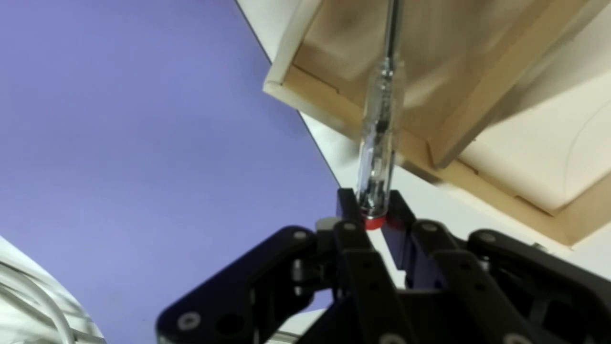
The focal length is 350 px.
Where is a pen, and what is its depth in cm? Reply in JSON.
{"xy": [381, 119], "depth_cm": 14.4}
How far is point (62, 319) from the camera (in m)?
0.32
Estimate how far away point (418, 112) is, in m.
0.18
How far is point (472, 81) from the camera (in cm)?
16.5
